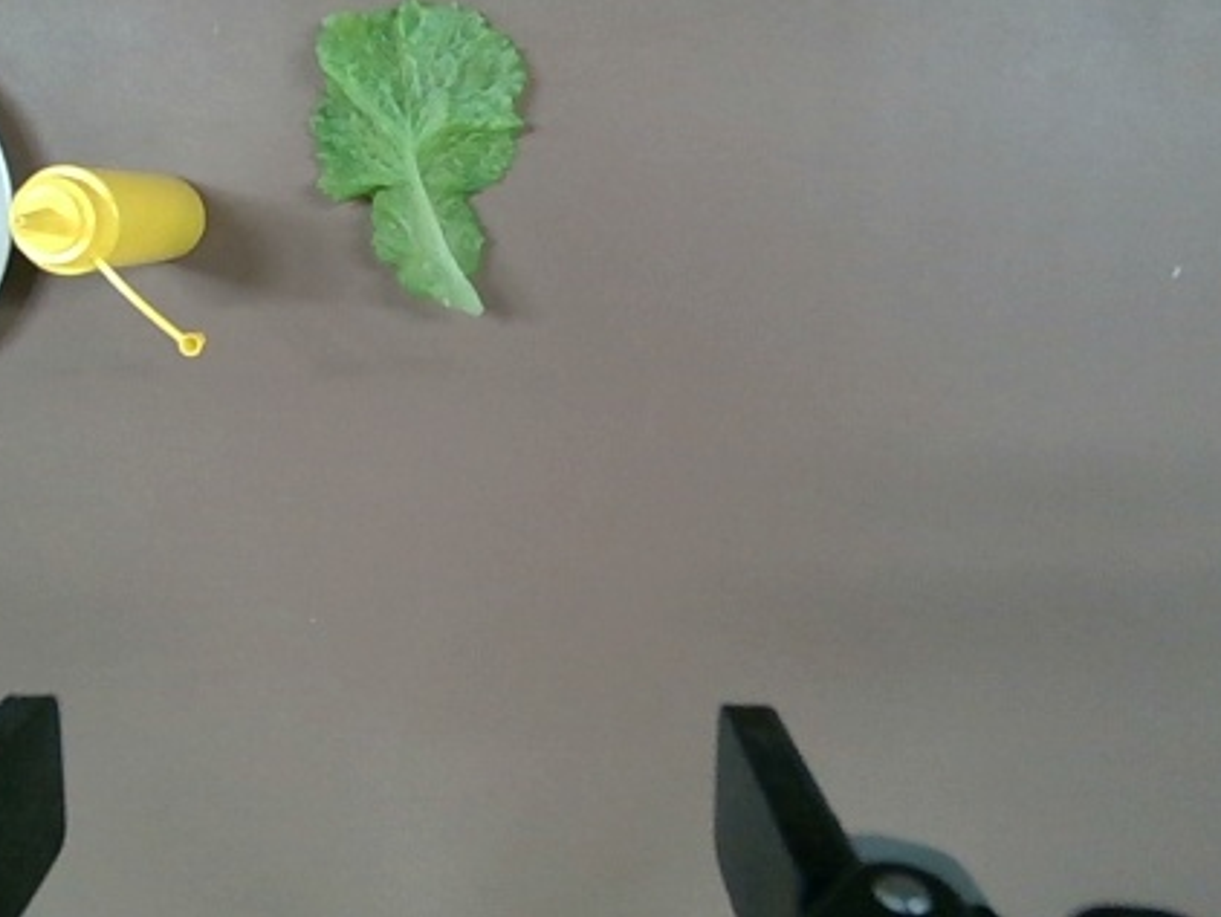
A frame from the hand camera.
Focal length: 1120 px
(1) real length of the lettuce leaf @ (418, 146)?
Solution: 156 mm
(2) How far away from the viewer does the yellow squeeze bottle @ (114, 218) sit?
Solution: 489 mm
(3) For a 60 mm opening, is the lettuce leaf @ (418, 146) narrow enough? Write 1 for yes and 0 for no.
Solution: 0
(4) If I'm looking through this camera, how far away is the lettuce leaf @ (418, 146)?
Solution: 593 mm
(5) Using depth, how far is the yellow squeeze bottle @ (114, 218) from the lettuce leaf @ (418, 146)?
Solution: 171 mm
